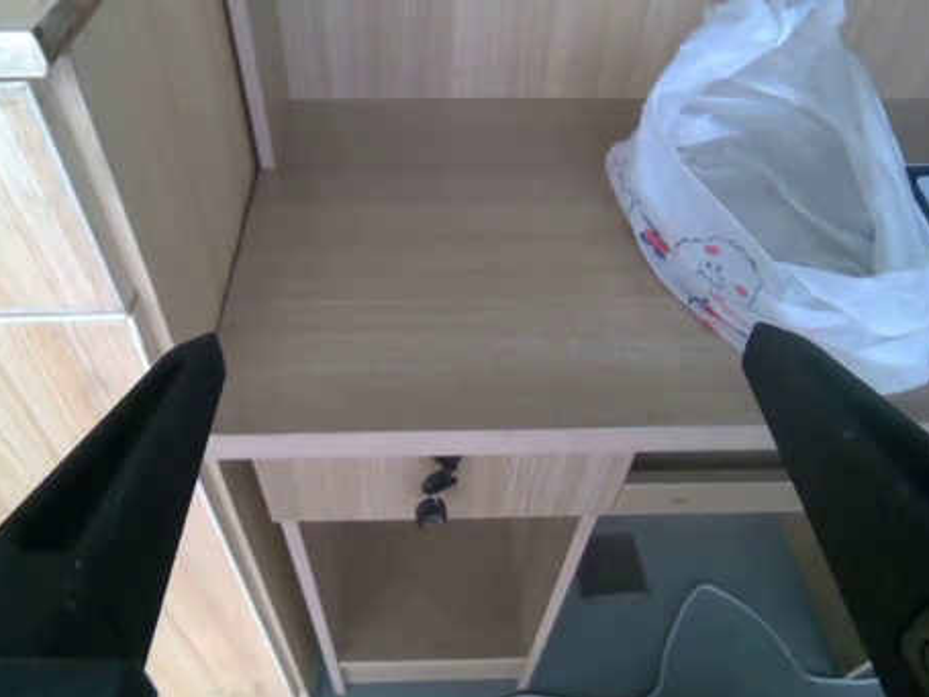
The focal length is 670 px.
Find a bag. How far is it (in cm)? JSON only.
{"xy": [789, 184], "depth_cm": 62.4}
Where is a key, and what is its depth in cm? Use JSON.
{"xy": [431, 487], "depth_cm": 50.5}
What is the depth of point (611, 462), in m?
0.516
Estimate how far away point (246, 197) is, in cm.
61.0
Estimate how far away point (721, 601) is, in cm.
110.2
